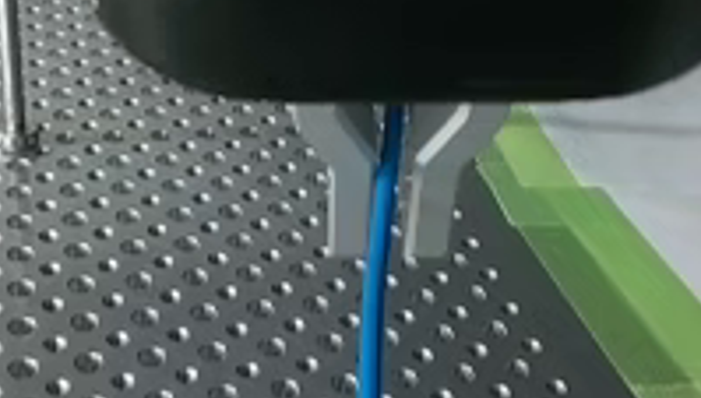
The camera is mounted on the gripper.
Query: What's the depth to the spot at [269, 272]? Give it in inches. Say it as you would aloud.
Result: fifteen inches
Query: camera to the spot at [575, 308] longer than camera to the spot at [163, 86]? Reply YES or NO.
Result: NO
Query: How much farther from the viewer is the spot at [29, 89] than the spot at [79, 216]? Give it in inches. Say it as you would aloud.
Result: three inches
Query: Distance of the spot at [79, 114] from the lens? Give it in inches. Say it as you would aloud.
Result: eighteen inches
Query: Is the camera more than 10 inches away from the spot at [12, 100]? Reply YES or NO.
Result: YES
